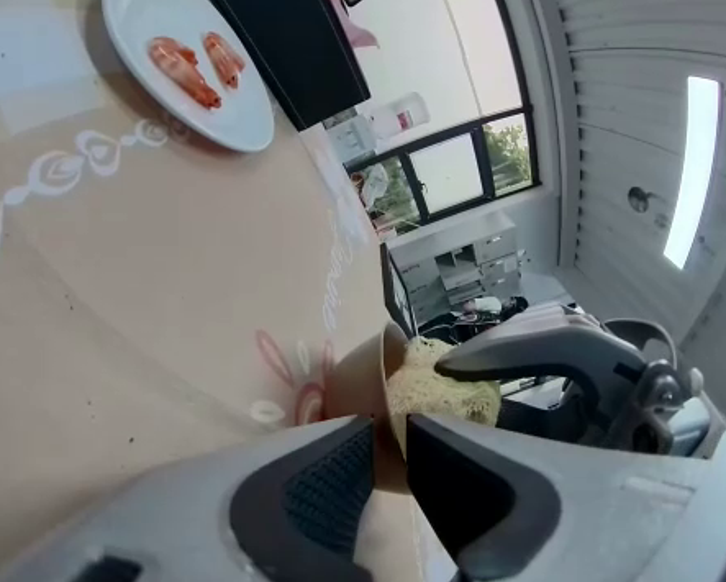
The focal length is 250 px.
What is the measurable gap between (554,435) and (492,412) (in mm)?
53

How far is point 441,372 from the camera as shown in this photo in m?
0.136

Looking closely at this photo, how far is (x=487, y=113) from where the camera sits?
207.7 centimetres

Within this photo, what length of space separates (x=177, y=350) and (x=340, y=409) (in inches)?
3.35

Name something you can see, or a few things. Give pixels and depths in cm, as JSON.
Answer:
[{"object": "bowl", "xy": [363, 368], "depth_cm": 13.5}, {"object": "scrubber", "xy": [444, 392], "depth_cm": 11.5}]

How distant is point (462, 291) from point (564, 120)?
2.138 meters

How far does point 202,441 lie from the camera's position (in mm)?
70

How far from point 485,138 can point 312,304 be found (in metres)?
2.991

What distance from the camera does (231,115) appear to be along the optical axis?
136mm

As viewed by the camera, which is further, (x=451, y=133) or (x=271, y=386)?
(x=451, y=133)

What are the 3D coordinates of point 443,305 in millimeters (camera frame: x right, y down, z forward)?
(943, 175, 2808)

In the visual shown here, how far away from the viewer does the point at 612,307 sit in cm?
214.8

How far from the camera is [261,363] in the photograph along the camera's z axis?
0.113 m

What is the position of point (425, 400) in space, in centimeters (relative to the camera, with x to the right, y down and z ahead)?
(3.0, 5.4, 11.2)

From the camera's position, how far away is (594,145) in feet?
5.306

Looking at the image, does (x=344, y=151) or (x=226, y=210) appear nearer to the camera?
(x=226, y=210)

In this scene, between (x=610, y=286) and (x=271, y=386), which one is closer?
(x=271, y=386)

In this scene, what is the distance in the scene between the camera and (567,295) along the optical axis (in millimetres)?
3024
